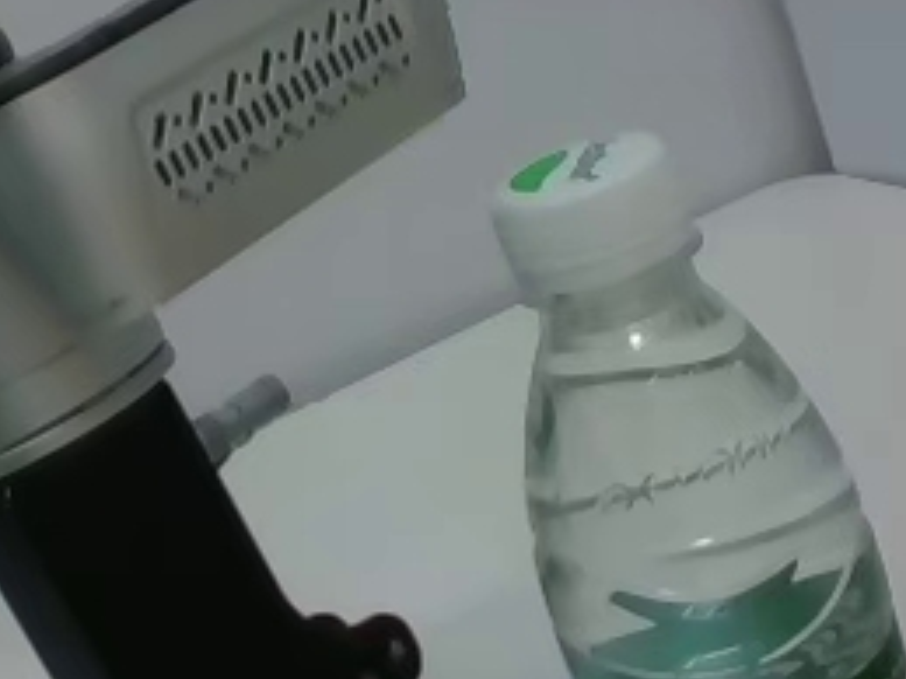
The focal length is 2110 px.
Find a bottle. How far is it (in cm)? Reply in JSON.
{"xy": [715, 586], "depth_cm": 35.8}
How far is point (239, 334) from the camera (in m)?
0.853
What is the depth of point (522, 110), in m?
0.863
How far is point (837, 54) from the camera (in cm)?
84.6
